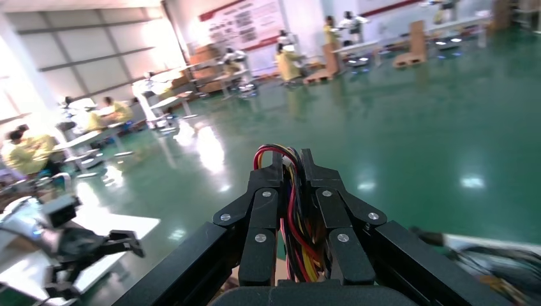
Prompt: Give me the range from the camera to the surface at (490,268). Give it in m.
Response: 0.438

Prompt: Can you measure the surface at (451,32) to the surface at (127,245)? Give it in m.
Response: 6.520

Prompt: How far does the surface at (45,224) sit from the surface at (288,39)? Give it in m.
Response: 6.759

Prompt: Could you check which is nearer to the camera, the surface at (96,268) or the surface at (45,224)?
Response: surface at (45,224)

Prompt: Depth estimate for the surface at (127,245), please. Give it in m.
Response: 0.528

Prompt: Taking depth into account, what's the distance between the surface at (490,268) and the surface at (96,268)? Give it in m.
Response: 1.634

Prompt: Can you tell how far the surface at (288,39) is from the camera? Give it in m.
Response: 6.603

